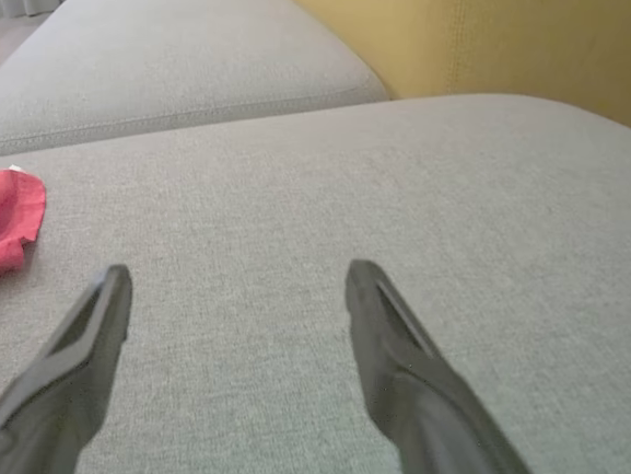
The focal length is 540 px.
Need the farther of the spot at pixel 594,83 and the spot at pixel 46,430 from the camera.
spot at pixel 594,83
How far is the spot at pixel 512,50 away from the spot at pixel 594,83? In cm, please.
10.9
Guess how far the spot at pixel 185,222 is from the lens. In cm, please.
29.8
